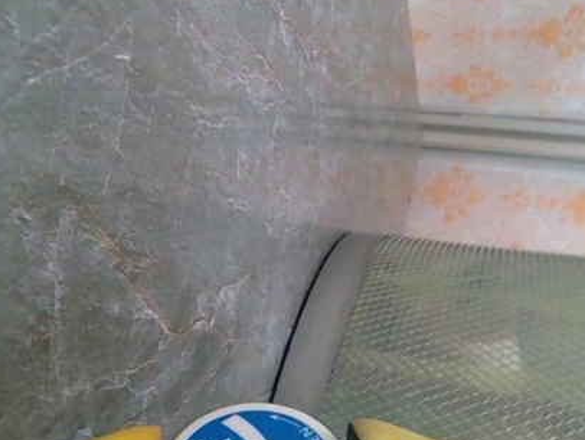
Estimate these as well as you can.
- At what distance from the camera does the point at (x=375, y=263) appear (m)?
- Approximately 0.246 m.
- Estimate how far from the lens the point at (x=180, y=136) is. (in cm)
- Approximately 11.6 cm.
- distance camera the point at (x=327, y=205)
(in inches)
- Approximately 9.2 in.
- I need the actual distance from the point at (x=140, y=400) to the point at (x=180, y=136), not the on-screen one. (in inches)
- Approximately 2.2 in.
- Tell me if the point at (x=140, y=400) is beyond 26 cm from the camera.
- Nope.
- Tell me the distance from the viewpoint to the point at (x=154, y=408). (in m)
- Approximately 0.121 m.
